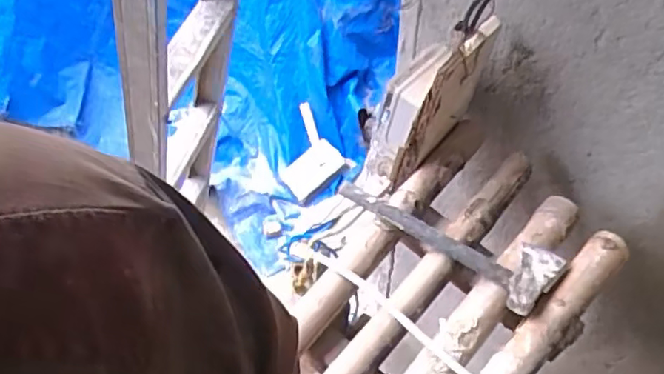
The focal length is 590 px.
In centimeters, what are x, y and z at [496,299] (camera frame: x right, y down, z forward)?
(19.4, 13.3, 70.0)

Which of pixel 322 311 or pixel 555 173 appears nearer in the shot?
pixel 322 311

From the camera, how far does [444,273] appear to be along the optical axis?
734 millimetres

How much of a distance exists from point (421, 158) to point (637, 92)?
27.2 centimetres

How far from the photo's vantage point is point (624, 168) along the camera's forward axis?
2.590 feet

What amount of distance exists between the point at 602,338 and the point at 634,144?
0.507 m

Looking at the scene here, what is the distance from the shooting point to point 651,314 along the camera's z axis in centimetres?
97.1

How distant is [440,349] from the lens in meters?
0.663

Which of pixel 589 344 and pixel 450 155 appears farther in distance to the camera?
pixel 589 344

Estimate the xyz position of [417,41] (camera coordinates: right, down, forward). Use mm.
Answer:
(132, -223, 911)

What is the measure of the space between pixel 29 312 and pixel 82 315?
0.055 ft

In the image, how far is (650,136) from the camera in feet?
2.394

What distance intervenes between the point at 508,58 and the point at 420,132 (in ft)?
0.543

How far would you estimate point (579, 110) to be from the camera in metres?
0.779

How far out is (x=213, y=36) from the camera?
128.3 centimetres

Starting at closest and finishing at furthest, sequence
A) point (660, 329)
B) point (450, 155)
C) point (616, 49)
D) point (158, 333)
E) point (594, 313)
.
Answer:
1. point (158, 333)
2. point (616, 49)
3. point (450, 155)
4. point (660, 329)
5. point (594, 313)

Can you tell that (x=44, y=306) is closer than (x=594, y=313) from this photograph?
Yes

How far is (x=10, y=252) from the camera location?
0.181m

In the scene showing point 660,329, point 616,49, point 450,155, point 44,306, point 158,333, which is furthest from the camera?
point 660,329

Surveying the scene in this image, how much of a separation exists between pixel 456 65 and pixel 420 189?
186 millimetres

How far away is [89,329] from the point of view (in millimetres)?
198

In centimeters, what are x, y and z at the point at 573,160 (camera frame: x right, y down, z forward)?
(34.3, -3.8, 84.4)

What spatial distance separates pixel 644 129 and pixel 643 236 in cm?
20.3
